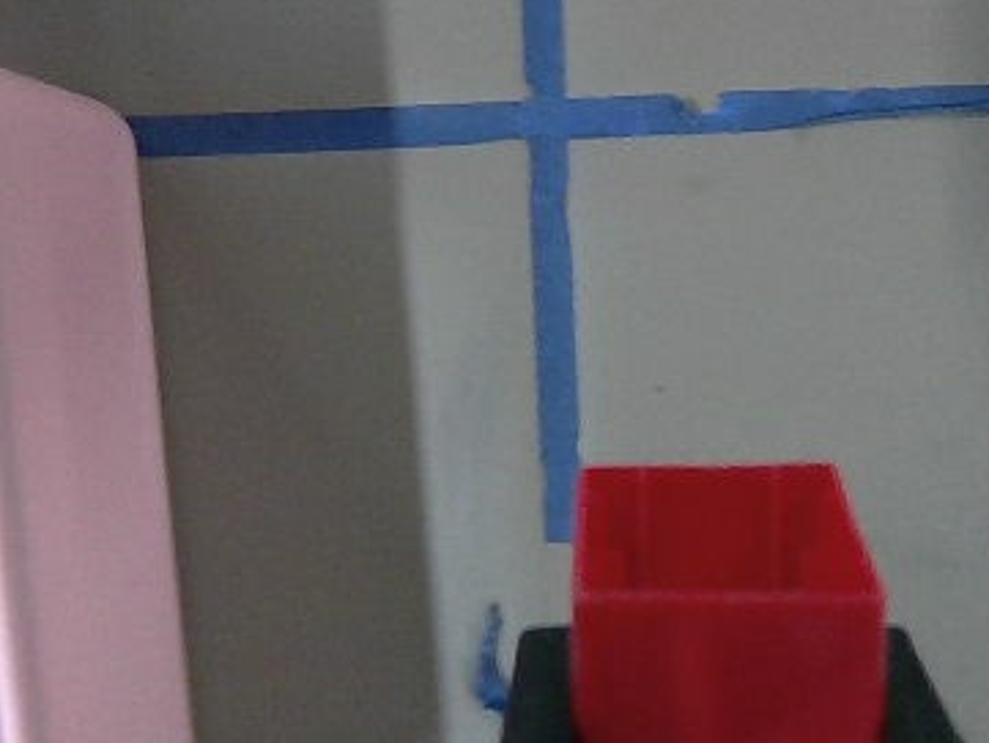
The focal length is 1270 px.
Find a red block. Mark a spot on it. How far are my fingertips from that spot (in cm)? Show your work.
Where the fingertips would meet: at (713, 703), depth ≈ 16.0 cm
Red block: at (727, 599), depth ≈ 13.0 cm
Forward = object depth - fingertip depth = 13.0 - 16.0 = -3.0 cm
Right of the fingertips ≈ -0.1 cm
Down from the fingertips ≈ -2.1 cm
Total distance = sqrt(forward^2 + right^2 + down^2) = sqrt((-3.0)^2 + (-0.1)^2 + (-2.1)^2) = 3.7 cm
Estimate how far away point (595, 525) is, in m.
0.164
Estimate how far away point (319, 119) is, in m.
0.303
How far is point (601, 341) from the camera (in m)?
0.307
